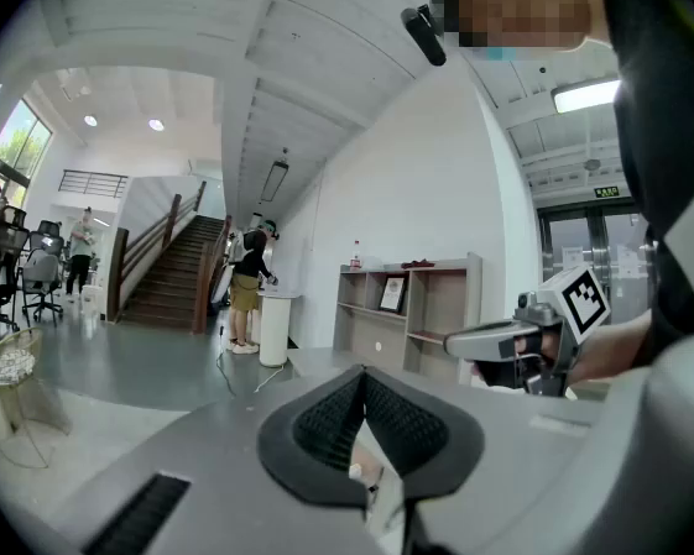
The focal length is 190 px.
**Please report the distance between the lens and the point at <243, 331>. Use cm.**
197.2 cm

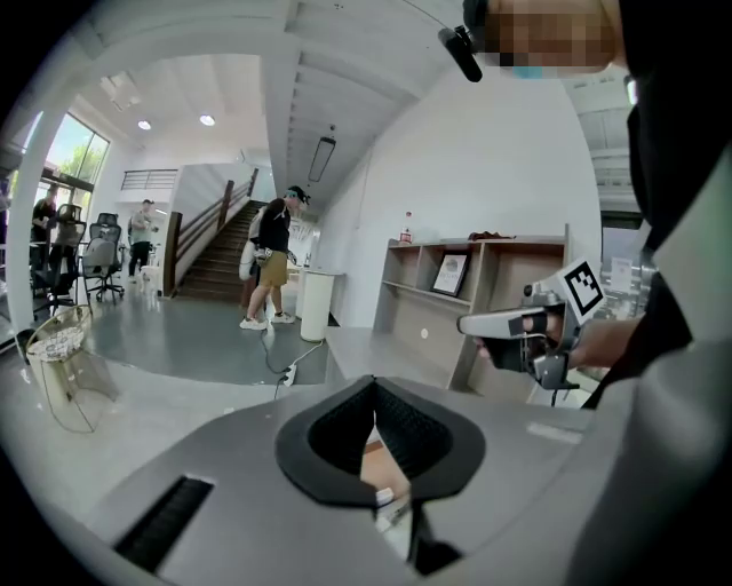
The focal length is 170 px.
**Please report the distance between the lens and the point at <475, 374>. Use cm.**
58.6 cm

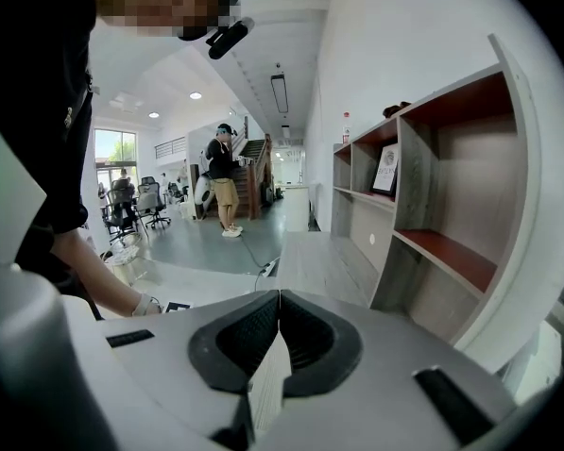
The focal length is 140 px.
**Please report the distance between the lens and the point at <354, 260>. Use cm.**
66.3 cm

